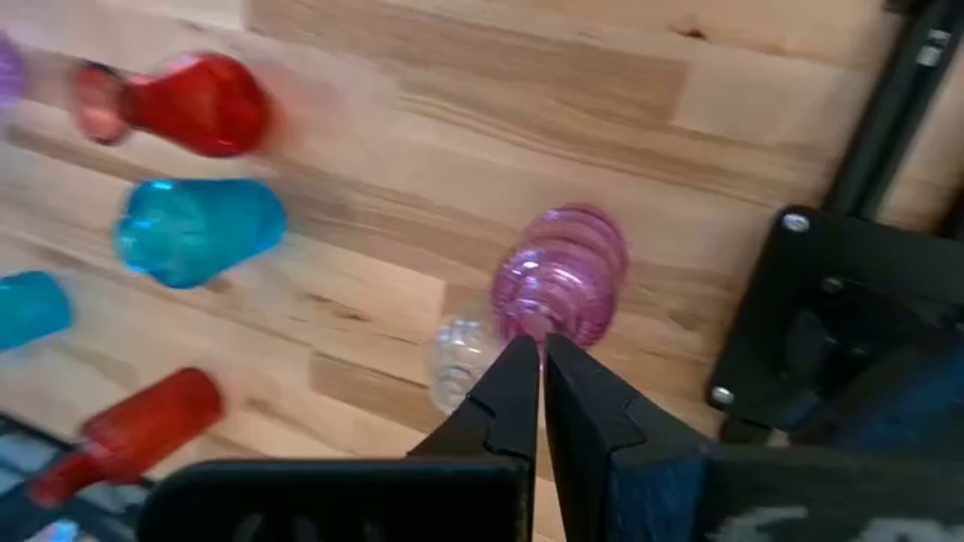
(1) Quick one, camera's view: which side of the blue vase at (x=196, y=225) is closer to the gripper, left or right?
Solution: right
(2) If you faced the camera, which of your ears, left or right, would be farther from the red vase at (x=199, y=104)?
Solution: left
(3) Tearing strips off a print of this image starting at its bottom, which of the red vase at (x=199, y=104) or the blue vase at (x=196, y=225) is torn away first?
Solution: the blue vase
